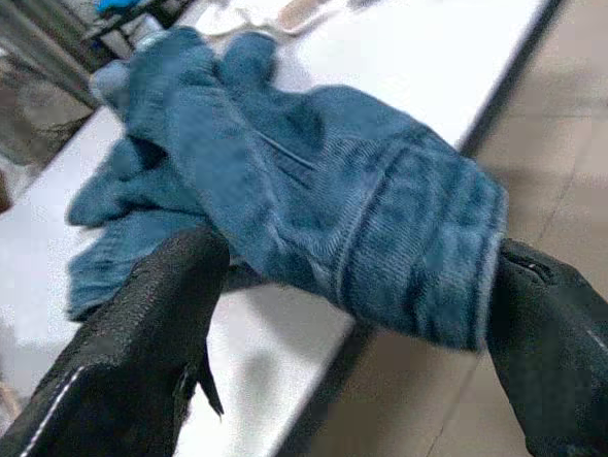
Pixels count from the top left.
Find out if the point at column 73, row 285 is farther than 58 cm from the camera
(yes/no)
No.
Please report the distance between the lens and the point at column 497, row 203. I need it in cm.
Looks like 8.8 cm.
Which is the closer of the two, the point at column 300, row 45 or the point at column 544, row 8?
It's the point at column 544, row 8.
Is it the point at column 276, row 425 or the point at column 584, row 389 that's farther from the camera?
The point at column 276, row 425 is the farther one.
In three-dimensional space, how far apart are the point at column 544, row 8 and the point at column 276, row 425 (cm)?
About 24.4 cm apart.
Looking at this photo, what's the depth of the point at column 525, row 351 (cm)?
The point at column 525, row 351 sits about 7.6 cm away.
